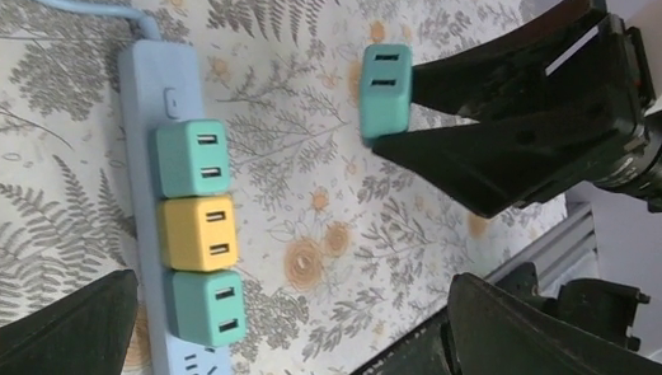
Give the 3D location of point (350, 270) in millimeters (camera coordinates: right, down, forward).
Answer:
(15, 71, 471)

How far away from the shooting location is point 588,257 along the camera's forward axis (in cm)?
83.1

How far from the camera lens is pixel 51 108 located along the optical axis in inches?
12.03

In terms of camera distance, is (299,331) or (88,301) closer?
(88,301)

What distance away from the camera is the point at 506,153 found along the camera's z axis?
27.9cm

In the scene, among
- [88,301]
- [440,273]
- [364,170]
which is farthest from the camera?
[440,273]

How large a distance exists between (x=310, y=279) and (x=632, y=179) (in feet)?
0.781

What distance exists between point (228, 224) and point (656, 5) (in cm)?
23.9

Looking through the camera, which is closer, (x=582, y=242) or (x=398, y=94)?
(x=398, y=94)

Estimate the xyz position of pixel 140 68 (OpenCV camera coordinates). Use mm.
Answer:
(-112, -70, 316)

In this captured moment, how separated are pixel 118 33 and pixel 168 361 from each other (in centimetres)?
20.4

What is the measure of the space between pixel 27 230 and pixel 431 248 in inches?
14.90

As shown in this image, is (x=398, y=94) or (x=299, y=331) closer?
(x=398, y=94)

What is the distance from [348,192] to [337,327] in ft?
0.377

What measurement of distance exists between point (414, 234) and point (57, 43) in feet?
1.161

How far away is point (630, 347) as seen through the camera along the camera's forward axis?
49.6cm

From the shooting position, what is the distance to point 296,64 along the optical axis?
440mm

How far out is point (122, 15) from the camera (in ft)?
1.096

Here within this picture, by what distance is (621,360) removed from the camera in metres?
0.086

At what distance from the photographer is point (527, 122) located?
0.271 metres

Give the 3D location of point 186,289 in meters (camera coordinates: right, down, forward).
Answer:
(-0.081, 0.057, 0.300)

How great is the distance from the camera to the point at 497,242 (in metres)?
0.648

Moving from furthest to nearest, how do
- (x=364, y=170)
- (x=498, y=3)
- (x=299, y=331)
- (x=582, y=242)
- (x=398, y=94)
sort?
(x=582, y=242)
(x=498, y=3)
(x=364, y=170)
(x=299, y=331)
(x=398, y=94)
